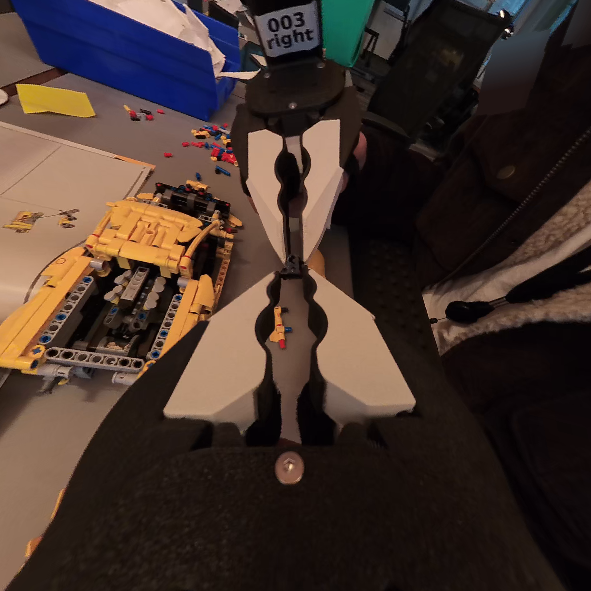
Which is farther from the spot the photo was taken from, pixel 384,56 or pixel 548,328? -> Seen from the camera, of pixel 384,56 and pixel 548,328 the further one is pixel 384,56.
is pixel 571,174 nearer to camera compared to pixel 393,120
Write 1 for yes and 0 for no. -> 1
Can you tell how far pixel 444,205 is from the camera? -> From the lens, pixel 444,205 is about 0.326 m away.
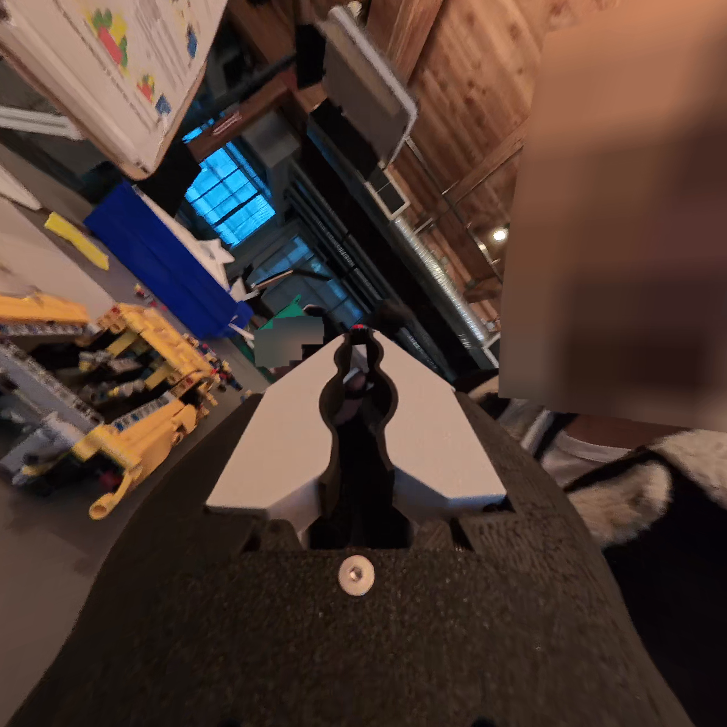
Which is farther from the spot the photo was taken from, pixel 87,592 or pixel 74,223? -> Seen from the camera, of pixel 87,592 and pixel 74,223 the further one is pixel 74,223.
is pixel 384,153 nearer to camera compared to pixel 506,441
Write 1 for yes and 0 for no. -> 0
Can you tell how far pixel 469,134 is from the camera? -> From the lens, pixel 469,134 is about 3.025 m away.
